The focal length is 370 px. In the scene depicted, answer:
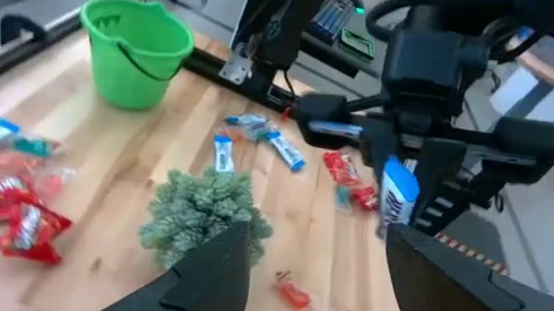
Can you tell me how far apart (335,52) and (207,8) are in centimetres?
236.0

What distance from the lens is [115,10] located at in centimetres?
62.4

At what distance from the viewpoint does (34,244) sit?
394 millimetres

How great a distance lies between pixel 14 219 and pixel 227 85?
493 mm

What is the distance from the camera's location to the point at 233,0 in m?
3.409

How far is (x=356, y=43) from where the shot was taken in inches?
43.63

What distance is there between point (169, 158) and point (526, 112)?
2.458 m

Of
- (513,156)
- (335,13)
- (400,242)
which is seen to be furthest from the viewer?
(335,13)

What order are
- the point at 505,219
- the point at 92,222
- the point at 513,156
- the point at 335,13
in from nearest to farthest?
the point at 513,156 < the point at 92,222 < the point at 335,13 < the point at 505,219

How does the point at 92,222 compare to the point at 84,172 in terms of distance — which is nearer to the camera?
the point at 92,222

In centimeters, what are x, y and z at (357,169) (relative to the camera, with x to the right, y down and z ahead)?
(17.4, 3.0, 78.5)

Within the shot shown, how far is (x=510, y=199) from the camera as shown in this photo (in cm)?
296.4

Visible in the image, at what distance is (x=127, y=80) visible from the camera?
576 mm

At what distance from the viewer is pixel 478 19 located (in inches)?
10.31

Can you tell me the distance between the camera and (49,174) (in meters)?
0.483

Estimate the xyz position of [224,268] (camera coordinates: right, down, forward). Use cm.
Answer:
(-1.1, 2.3, 7.4)

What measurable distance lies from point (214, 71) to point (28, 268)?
52.9cm

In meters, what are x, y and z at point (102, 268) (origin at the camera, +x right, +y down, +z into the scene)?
(-0.205, 0.133, 0.427)

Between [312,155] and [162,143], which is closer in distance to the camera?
[162,143]

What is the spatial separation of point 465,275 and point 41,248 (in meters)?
0.448

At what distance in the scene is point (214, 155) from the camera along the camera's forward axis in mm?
639

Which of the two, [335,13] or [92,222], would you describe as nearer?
[92,222]

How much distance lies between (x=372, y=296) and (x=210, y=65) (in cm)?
58.1
